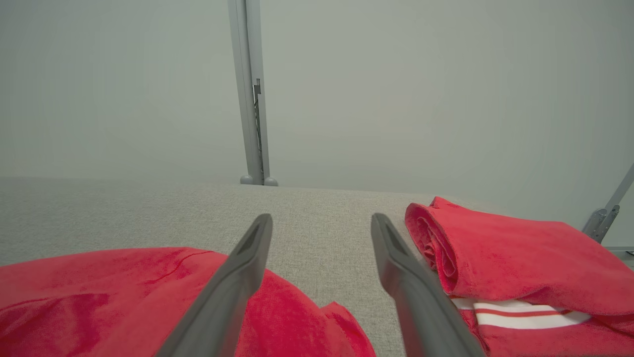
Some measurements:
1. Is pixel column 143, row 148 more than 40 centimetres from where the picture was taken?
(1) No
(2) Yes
(2)
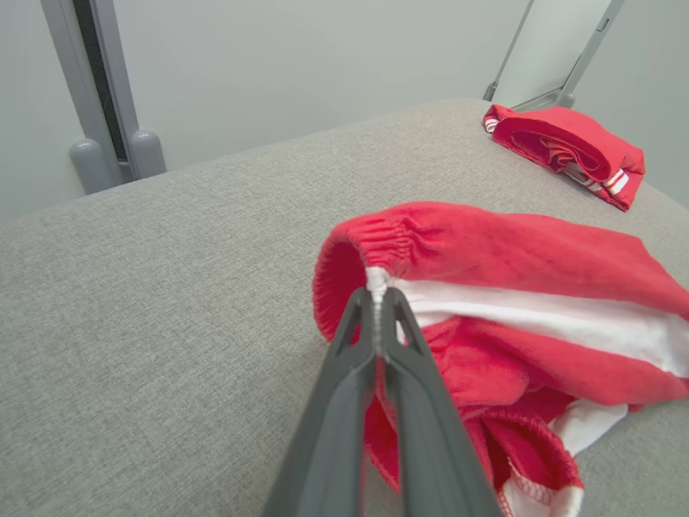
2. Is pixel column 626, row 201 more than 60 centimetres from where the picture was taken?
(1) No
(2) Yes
(1)
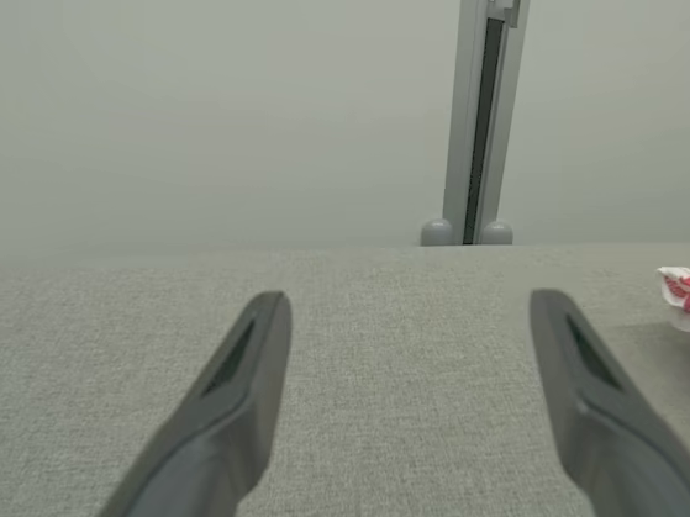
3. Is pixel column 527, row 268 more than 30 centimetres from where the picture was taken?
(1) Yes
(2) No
(1)
